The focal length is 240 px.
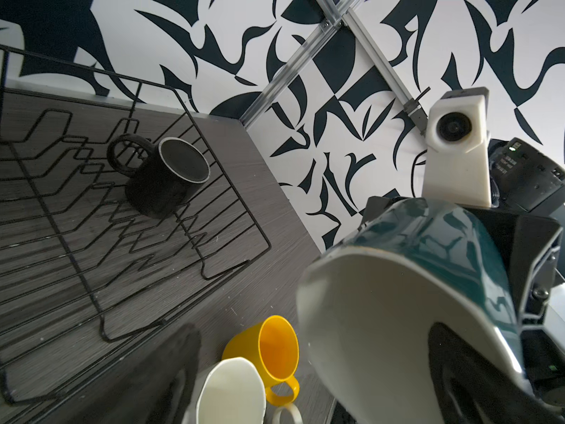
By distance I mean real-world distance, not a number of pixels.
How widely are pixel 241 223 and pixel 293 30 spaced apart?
1.774 ft

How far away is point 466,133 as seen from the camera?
0.494ft

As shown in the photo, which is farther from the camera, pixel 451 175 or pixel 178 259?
pixel 178 259

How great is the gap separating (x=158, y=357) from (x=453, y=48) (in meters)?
0.825

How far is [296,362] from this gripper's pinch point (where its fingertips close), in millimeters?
328

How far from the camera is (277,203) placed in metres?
0.756

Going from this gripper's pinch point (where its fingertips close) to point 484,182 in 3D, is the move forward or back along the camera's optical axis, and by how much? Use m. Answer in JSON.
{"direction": "forward", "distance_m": 0.056}

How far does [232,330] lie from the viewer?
1.427 feet

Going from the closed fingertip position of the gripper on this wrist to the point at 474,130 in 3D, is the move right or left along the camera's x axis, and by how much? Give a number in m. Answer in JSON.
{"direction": "right", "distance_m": 0.120}

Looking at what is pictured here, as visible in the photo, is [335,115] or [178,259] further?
[335,115]

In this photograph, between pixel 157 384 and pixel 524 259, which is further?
pixel 524 259

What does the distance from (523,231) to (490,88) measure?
657mm

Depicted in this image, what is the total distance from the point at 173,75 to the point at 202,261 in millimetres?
417

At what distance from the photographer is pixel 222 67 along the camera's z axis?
640mm

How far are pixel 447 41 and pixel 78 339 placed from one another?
2.988 feet

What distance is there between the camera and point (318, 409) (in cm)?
47.2

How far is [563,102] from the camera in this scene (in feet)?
1.569

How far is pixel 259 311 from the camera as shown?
1.626 ft

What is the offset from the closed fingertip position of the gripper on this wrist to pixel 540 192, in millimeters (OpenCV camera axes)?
(211, -63, 82)

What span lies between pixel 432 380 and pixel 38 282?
39.0 cm

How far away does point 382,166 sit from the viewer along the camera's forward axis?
0.713m

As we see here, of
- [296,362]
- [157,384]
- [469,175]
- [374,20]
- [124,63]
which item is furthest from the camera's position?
[374,20]

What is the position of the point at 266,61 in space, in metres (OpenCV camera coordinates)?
(-0.045, -0.429, 0.714)

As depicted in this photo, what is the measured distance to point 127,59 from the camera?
48.0 cm

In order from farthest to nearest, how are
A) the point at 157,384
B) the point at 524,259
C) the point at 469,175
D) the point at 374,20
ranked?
the point at 374,20, the point at 469,175, the point at 524,259, the point at 157,384

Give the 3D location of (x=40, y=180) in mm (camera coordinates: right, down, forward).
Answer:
(-314, -39, 347)

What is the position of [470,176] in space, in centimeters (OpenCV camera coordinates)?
(13.7, -2.4, 15.7)
